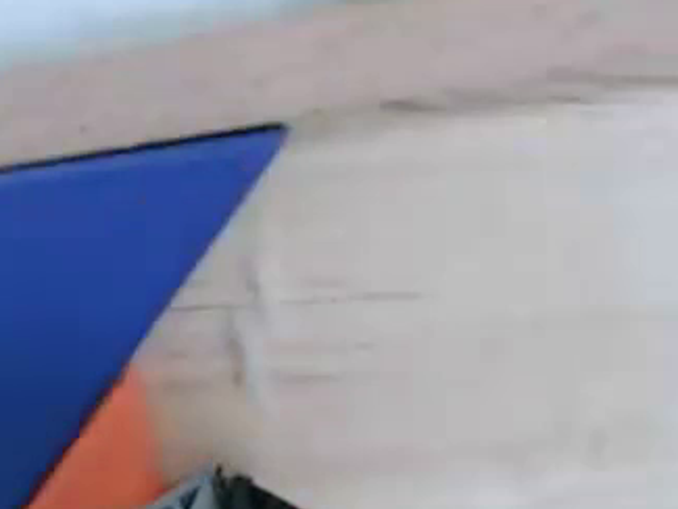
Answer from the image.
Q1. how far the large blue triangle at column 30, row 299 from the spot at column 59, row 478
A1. I'd say 0.023 meters.

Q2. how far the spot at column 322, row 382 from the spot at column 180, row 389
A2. I'd say 0.018 meters.

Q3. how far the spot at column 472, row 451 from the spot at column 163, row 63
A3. I'd say 0.061 meters.

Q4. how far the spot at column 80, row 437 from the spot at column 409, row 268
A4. I'd say 0.044 meters.

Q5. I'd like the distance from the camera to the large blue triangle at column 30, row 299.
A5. Around 0.106 meters.

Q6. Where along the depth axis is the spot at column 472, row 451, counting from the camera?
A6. Estimated at 0.121 meters.

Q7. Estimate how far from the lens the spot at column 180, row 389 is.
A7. Looks like 0.116 meters.

